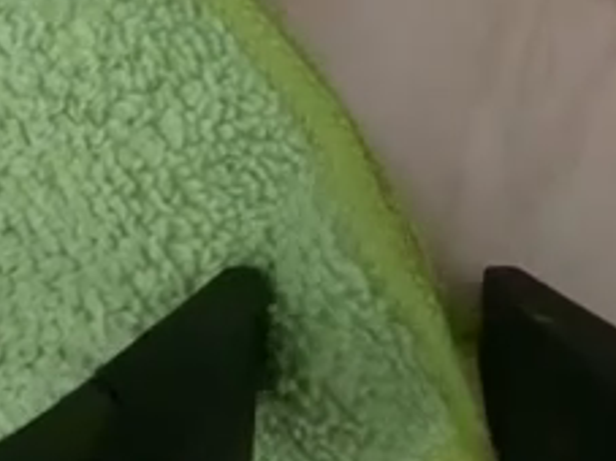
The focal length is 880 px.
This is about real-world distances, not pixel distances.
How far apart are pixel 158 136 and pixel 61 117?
1.1 centimetres

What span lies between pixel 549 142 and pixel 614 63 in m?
0.012

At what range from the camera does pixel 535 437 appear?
0.287ft

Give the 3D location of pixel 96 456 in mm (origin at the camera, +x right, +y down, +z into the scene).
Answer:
(-15, 16, 63)

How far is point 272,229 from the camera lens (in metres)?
0.097

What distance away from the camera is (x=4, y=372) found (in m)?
0.098

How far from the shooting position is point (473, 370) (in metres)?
0.103

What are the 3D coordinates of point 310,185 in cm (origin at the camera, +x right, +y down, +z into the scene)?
(0.0, -0.5, 9.6)

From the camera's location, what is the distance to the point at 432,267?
0.097m

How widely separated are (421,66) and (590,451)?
1.84 inches

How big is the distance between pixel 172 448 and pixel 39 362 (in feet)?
0.119

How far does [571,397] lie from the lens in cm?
8.0

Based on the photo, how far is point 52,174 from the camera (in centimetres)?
9.8

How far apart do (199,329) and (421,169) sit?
0.030 meters

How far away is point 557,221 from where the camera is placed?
0.103 m

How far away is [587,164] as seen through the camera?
4.05 inches

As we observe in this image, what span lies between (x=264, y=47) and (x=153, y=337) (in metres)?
0.034

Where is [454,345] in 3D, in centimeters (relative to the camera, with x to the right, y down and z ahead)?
(1.6, 1.2, 9.6)
